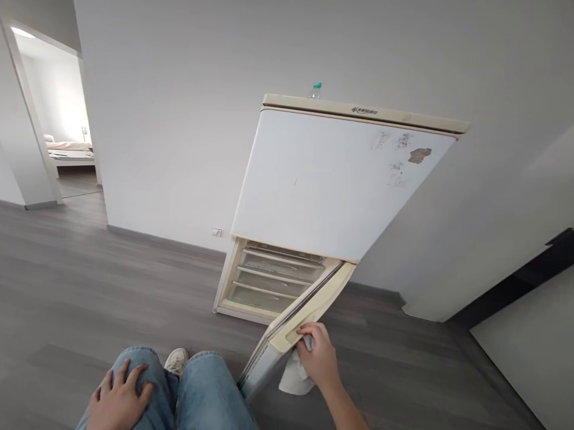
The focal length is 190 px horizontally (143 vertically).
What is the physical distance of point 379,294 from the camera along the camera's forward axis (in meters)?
1.706

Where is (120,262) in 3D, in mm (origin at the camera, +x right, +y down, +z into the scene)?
(-1401, 531, 1325)

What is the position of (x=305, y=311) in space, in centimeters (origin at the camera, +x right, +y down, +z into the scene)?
(4.2, 31.4, 46.9)

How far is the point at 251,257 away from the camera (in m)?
0.890

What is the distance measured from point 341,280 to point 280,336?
32.0 centimetres

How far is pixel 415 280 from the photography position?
1668 millimetres

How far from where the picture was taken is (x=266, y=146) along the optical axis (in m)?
0.544

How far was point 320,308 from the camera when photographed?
0.501 meters

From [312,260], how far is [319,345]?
1.794 ft

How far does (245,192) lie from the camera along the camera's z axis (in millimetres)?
625

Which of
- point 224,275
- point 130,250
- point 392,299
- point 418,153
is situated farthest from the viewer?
point 392,299

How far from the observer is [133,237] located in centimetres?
156.4

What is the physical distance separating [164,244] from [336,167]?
5.584ft

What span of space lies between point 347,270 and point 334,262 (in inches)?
7.10

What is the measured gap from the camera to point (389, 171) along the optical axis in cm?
58.7

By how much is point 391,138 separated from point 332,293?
57.8cm

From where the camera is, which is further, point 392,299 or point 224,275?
point 392,299

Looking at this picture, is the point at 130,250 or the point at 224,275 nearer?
the point at 224,275

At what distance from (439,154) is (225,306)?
1292mm

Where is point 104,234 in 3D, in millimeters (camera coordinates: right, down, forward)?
(-1816, 260, 1536)

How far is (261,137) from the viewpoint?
53.2cm

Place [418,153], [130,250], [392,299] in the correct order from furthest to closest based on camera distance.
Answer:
1. [392,299]
2. [130,250]
3. [418,153]
